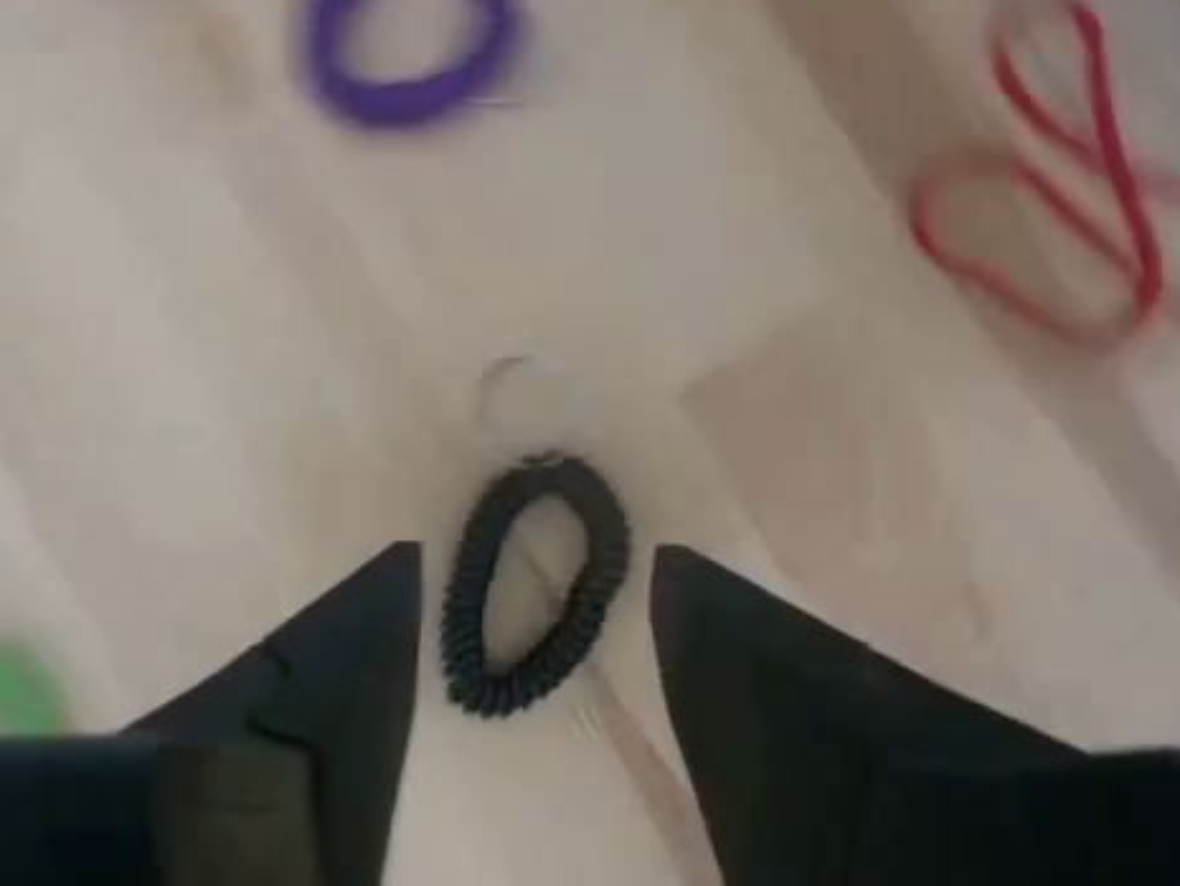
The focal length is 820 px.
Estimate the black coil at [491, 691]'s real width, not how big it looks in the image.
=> Roughly 3.5 cm.
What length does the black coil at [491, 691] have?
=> Best guess, 6.0 cm.
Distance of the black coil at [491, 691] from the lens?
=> 18.3 cm.
